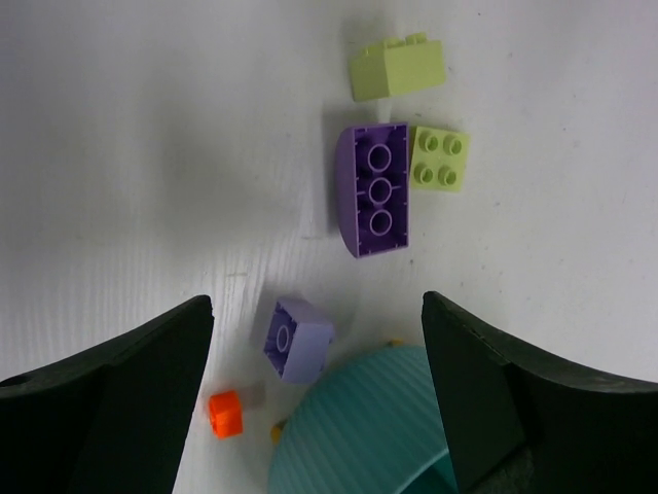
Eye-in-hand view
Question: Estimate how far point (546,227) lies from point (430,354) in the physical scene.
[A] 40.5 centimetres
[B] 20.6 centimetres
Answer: B

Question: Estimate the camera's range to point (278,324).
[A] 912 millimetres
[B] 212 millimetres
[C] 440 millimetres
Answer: B

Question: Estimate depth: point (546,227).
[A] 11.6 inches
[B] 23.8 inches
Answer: A

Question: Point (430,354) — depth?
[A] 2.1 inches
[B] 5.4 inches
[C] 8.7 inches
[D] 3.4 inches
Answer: B

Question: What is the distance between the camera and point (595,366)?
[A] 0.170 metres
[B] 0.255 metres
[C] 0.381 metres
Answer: C

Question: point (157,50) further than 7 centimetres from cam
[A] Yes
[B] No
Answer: A

